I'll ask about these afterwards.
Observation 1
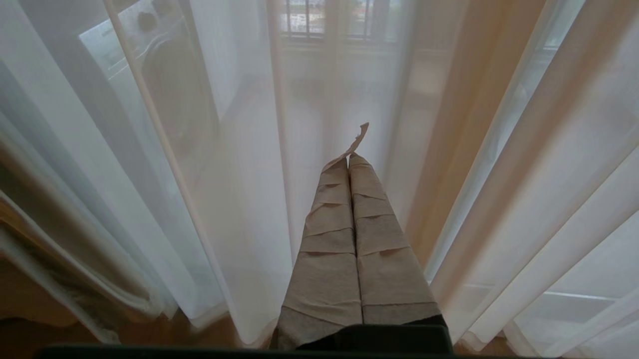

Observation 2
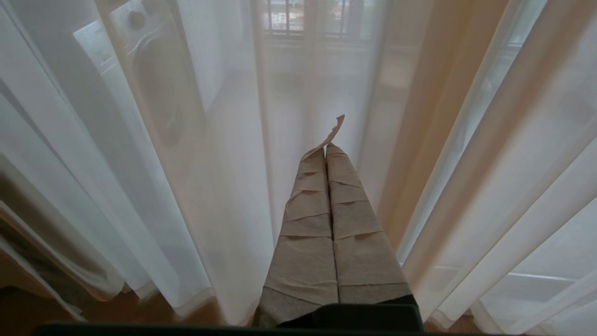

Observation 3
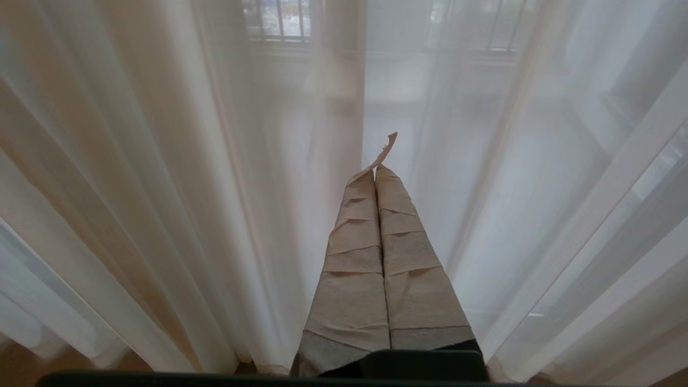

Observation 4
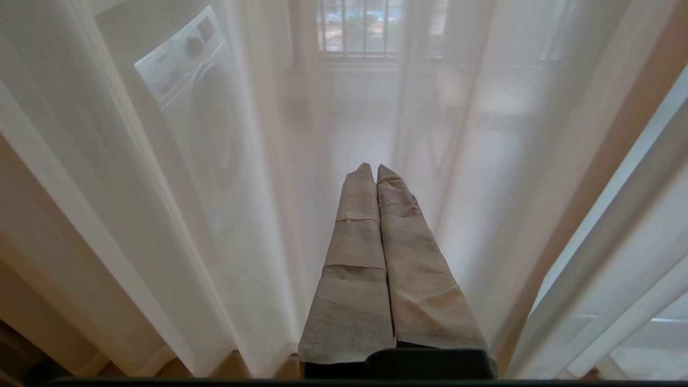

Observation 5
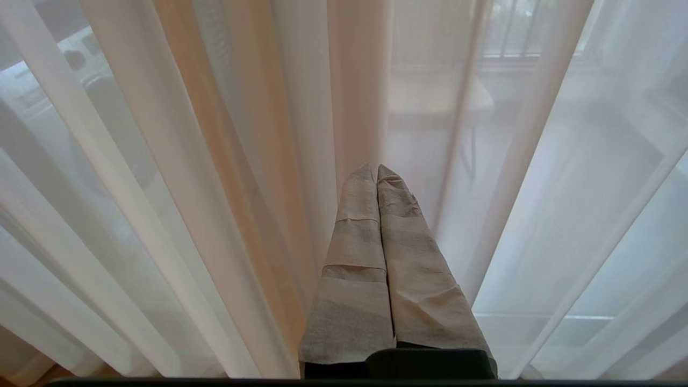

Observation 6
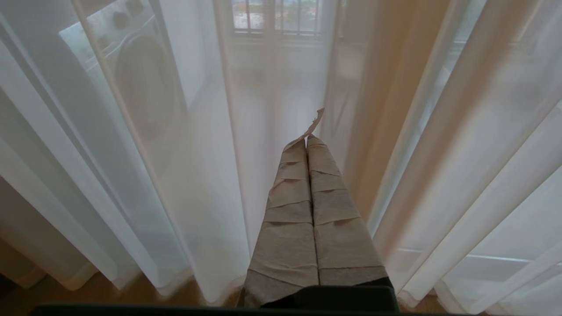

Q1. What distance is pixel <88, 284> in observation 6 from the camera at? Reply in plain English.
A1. It's 108.2cm away.

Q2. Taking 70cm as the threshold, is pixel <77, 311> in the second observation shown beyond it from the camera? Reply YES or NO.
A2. YES

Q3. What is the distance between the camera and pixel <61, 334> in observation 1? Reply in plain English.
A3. 103.8cm.

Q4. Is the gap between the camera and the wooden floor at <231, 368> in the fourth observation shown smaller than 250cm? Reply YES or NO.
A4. YES

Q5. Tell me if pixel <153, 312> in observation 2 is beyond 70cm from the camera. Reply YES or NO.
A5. YES

